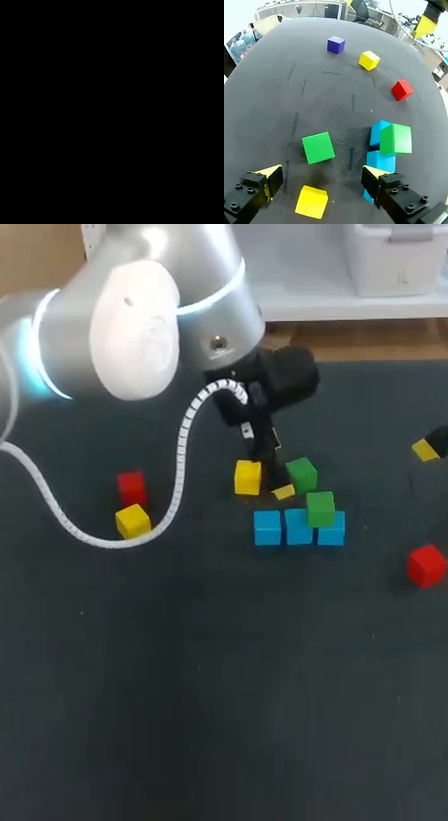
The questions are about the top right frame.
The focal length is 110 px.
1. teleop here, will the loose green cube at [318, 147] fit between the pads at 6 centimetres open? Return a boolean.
true
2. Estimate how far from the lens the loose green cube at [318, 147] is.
around 11.8 centimetres
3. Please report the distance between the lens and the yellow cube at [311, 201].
around 9.7 centimetres
